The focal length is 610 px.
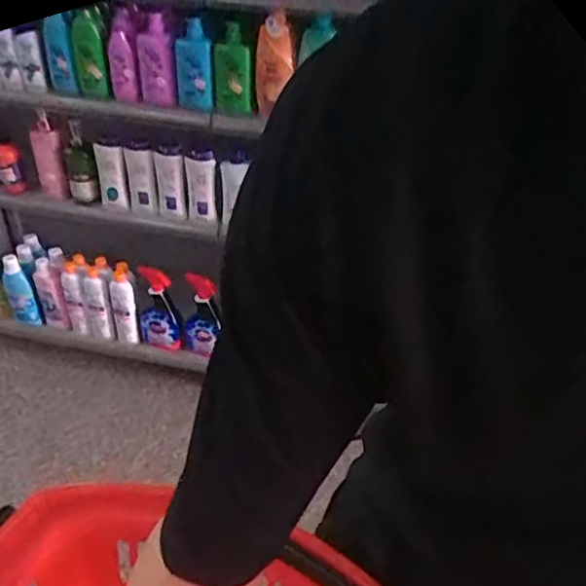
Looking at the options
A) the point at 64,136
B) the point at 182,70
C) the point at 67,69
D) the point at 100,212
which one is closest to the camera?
the point at 182,70

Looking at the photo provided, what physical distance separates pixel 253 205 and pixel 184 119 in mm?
1328

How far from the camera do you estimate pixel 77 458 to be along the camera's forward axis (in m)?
1.854

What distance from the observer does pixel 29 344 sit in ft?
6.597

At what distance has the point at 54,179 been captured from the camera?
2.206 metres

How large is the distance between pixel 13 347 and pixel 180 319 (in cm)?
55.2

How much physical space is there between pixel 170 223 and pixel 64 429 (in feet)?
2.345

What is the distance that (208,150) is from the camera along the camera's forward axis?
168.5cm

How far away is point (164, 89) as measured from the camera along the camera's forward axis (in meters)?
1.664

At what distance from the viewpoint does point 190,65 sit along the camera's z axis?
1619 millimetres

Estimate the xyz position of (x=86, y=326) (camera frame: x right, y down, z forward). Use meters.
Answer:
(-0.638, 0.104, 1.873)

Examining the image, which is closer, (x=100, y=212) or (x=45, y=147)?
(x=100, y=212)

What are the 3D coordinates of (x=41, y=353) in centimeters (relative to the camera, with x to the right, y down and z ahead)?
(-83.3, 20.1, 200.9)

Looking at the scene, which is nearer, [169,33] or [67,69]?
[169,33]

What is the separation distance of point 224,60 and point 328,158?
4.803 ft

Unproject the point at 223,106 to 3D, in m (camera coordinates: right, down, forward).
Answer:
(-0.187, -0.501, 1.631)

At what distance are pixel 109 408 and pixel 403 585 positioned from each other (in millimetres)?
1626

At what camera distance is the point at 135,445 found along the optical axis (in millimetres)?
1719

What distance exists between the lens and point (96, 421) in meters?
1.895

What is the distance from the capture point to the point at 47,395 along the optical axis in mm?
1870

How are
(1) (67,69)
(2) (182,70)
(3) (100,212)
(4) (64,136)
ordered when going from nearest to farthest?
(2) (182,70)
(3) (100,212)
(4) (64,136)
(1) (67,69)

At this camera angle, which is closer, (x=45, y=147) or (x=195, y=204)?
(x=195, y=204)

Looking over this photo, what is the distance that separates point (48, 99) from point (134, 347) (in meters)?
0.793
